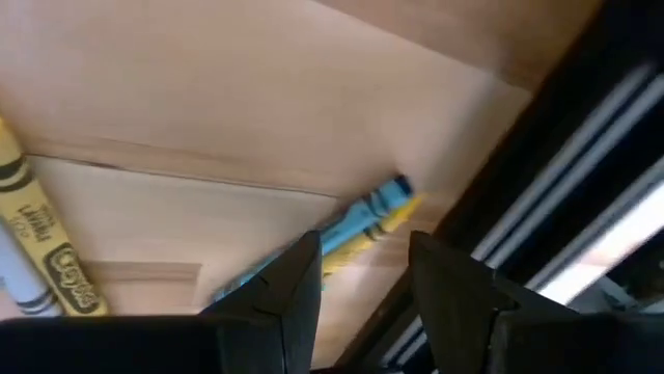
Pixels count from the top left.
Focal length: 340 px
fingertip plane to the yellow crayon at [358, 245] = 0.011 m
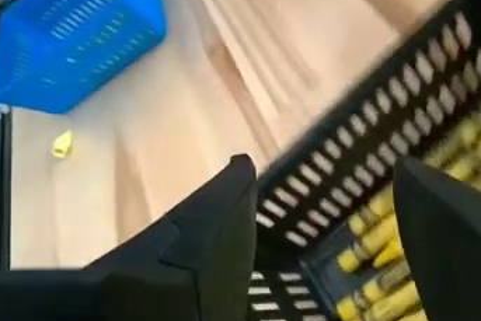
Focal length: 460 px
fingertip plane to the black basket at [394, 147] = 0.076 m
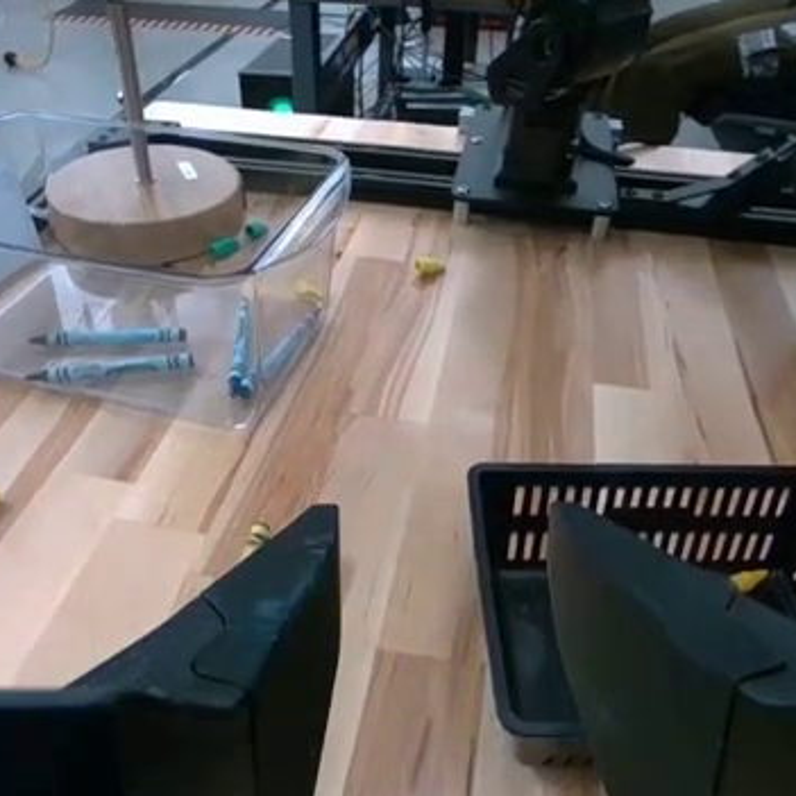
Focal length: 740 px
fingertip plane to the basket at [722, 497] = 0.179 m
